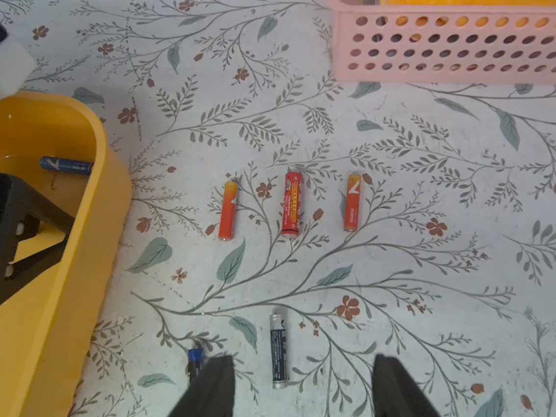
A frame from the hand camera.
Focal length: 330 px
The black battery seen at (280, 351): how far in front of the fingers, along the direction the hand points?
about 0.088 m
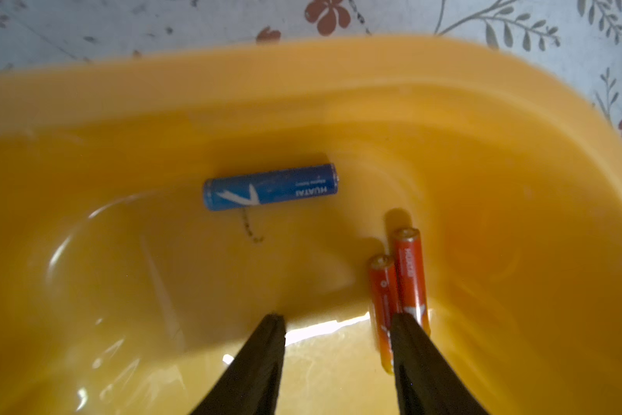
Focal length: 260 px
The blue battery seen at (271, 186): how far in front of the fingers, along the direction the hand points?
about 0.010 m
